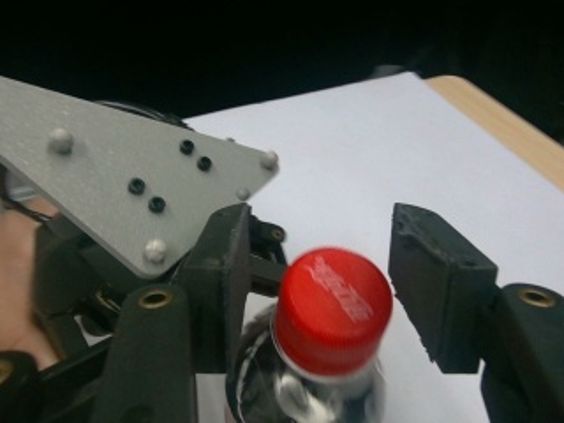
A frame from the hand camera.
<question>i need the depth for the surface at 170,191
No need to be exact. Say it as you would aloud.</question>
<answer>One hundred forty-three millimetres</answer>
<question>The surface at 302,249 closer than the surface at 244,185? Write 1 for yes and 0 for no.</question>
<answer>0</answer>
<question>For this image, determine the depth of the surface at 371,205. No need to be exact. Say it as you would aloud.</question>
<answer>Three hundred eighty-eight millimetres</answer>
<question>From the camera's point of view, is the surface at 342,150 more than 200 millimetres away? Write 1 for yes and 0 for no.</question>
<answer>1</answer>
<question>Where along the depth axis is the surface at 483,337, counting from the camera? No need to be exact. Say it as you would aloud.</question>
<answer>Seventy-three millimetres</answer>
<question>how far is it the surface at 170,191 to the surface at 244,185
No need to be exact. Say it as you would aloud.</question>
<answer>Thirty-four millimetres</answer>
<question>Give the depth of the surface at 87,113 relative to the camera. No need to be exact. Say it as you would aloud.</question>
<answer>One hundred thirty millimetres</answer>
